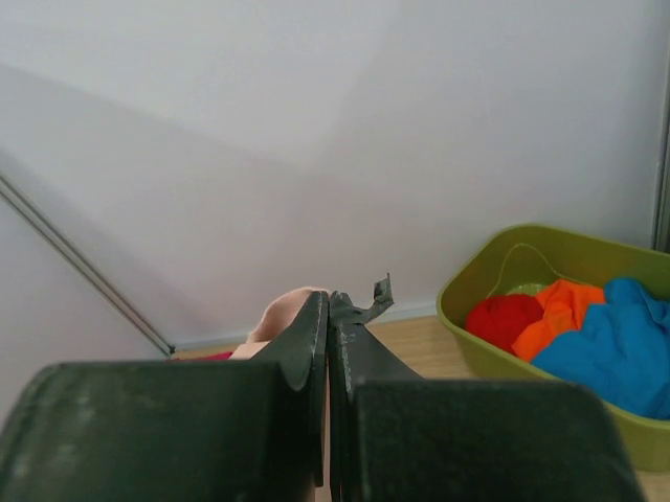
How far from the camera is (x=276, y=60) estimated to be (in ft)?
2.033

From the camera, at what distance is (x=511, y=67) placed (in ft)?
1.905

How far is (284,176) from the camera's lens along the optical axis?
0.751 m

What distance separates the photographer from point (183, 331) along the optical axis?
1.121 m

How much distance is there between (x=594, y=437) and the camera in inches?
1.22

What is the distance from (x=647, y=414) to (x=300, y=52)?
0.686 m

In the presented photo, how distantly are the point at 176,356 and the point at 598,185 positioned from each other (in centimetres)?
107.0

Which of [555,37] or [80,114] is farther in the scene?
[80,114]

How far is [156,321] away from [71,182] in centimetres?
43.8

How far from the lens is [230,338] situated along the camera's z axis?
43.07 inches

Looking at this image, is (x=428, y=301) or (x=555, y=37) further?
(x=428, y=301)

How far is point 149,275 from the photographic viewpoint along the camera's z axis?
3.236 ft

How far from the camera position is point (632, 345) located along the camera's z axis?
578mm

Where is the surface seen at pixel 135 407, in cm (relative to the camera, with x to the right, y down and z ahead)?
(-1.6, 1.2, 3.2)

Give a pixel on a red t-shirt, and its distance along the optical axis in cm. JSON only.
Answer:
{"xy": [506, 317], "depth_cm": 71.2}

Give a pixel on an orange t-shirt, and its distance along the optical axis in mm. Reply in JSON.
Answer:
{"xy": [555, 314], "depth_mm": 707}

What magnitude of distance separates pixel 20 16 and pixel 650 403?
1.064 meters

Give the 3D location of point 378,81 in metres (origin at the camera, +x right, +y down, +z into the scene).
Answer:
(0.063, -0.257, 0.618)

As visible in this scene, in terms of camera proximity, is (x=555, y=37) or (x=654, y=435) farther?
(x=555, y=37)
